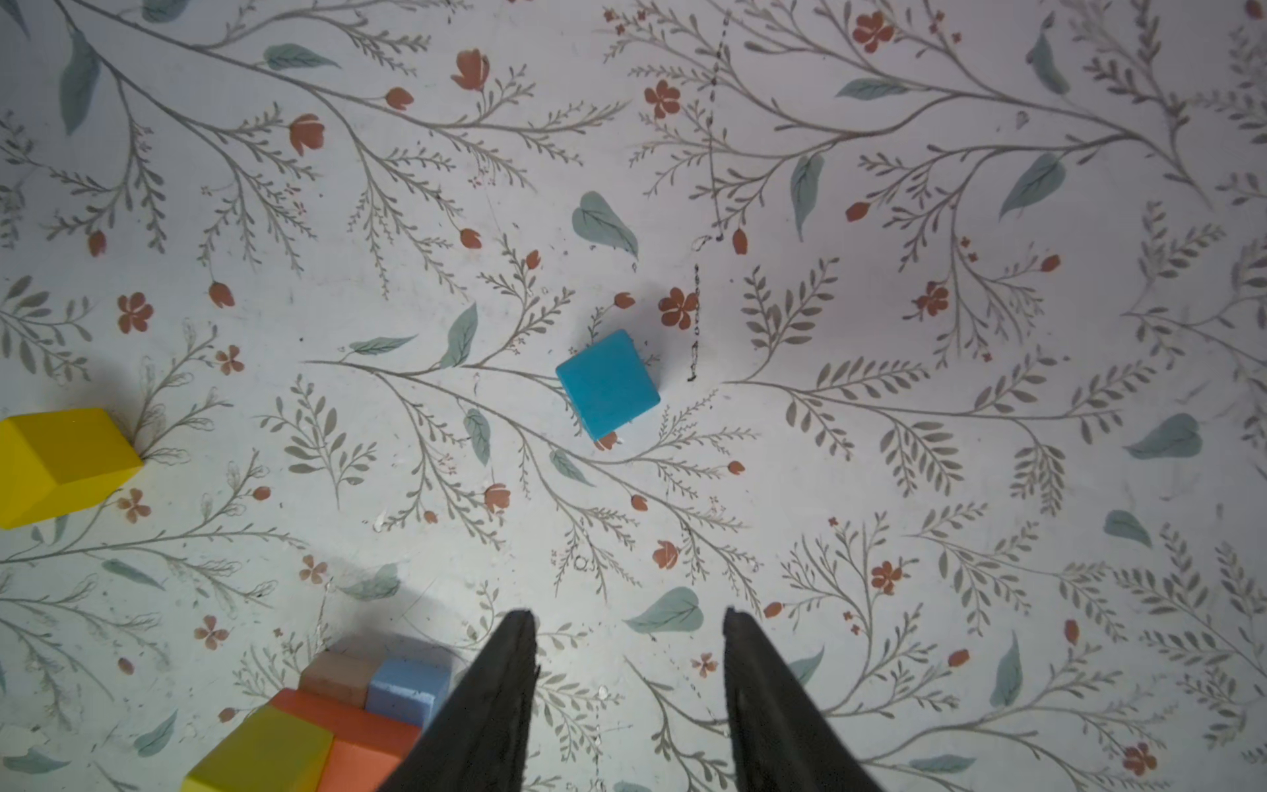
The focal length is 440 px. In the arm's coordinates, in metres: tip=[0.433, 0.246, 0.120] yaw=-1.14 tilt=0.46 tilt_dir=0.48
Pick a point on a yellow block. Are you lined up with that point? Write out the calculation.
Yellow block: at (270, 757)
Where the gripper would land: (630, 507)
Gap right in the picture ~ -0.123 m
Gap up in the picture ~ -0.069 m
Picture right, in the arm's axes = (cos(yaw), sin(yaw)) = (cos(-1.14), sin(-1.14)) = (0.418, -0.909)
Picture up, in the arm's axes = (-sin(yaw), cos(yaw)) = (0.909, 0.418)
Move = gap right * picture right + gap up * picture up = -0.123 * (0.418, -0.909) + (-0.069) * (0.909, 0.418) = (-0.114, 0.083) m
Target = tip + move = (0.433, 0.246) + (-0.114, 0.083) = (0.319, 0.329) m
Length of the move = sqrt((-0.114)**2 + 0.083**2) = 0.141 m
Lined up (within 0.02 m)? 0.141 >= 0.02, so no
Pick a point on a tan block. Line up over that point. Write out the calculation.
Tan block: at (336, 678)
Where the gripper would land: (630, 507)
Gap right in the picture ~ -0.124 m
Gap up in the picture ~ -0.065 m
Picture right, in the arm's axes = (cos(yaw), sin(yaw)) = (cos(-1.14), sin(-1.14)) = (0.418, -0.909)
Picture up, in the arm's axes = (-sin(yaw), cos(yaw)) = (0.909, 0.418)
Move = gap right * picture right + gap up * picture up = -0.124 * (0.418, -0.909) + (-0.065) * (0.909, 0.418) = (-0.111, 0.086) m
Target = tip + move = (0.433, 0.246) + (-0.111, 0.086) = (0.322, 0.332) m
Length of the move = sqrt((-0.111)**2 + 0.086**2) = 0.140 m
Lined up before the move (within 0.02 m)? 0.140 >= 0.02, so no
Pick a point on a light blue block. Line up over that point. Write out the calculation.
Light blue block: at (609, 386)
Where the gripper would land: (630, 507)
Gap right in the picture ~ -0.008 m
Gap up in the picture ~ 0.050 m
Picture right, in the arm's axes = (cos(yaw), sin(yaw)) = (cos(-1.14), sin(-1.14)) = (0.418, -0.909)
Picture up, in the arm's axes = (-sin(yaw), cos(yaw)) = (0.909, 0.418)
Move = gap right * picture right + gap up * picture up = -0.008 * (0.418, -0.909) + 0.050 * (0.909, 0.418) = (0.042, 0.028) m
Target = tip + move = (0.433, 0.246) + (0.042, 0.028) = (0.475, 0.274) m
Length of the move = sqrt(0.042**2 + 0.028**2) = 0.050 m
Lined up before the move (within 0.02 m)? 0.050 >= 0.02, so no
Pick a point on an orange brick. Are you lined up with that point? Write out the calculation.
Orange brick: at (376, 740)
Where the gripper would land: (630, 507)
Gap right in the picture ~ -0.099 m
Gap up in the picture ~ -0.079 m
Picture right, in the arm's axes = (cos(yaw), sin(yaw)) = (cos(-1.14), sin(-1.14)) = (0.418, -0.909)
Picture up, in the arm's axes = (-sin(yaw), cos(yaw)) = (0.909, 0.418)
Move = gap right * picture right + gap up * picture up = -0.099 * (0.418, -0.909) + (-0.079) * (0.909, 0.418) = (-0.113, 0.057) m
Target = tip + move = (0.433, 0.246) + (-0.113, 0.057) = (0.320, 0.303) m
Length of the move = sqrt((-0.113)**2 + 0.057**2) = 0.127 m
Lined up (within 0.02 m)? 0.127 >= 0.02, so no
